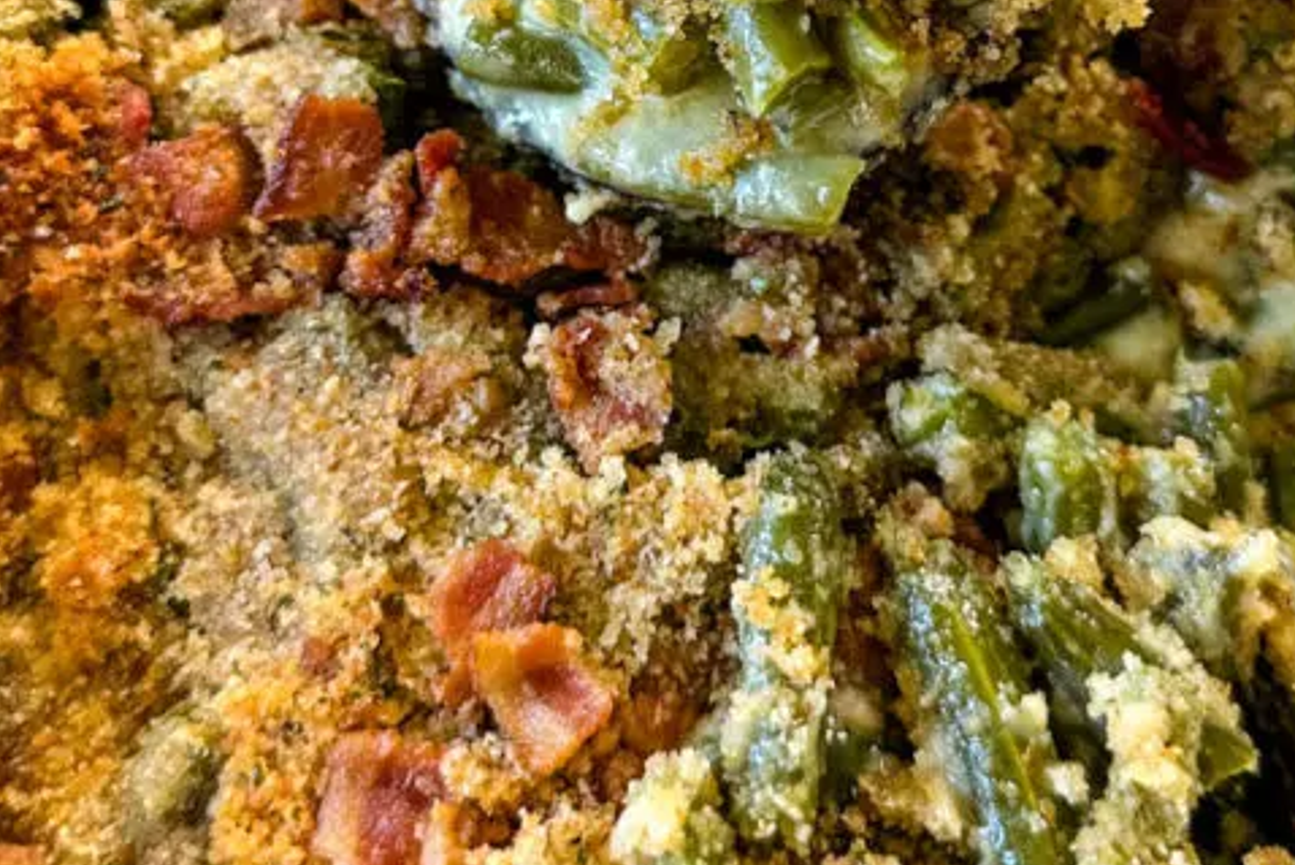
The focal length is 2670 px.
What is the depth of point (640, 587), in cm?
26.8
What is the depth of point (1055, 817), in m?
0.258
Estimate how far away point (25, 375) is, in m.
0.278
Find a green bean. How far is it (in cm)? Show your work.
Pixel: (784, 646)
Opposite edges: (768, 841), (797, 448)
Apparent span = √((797 - 768)² + (841 - 448)²) = 394 px
Actual span ≈ 3.8 cm
Depth = focal length · actual span / apparent span = 2670 · 3.8 / 394 = 25.8 cm
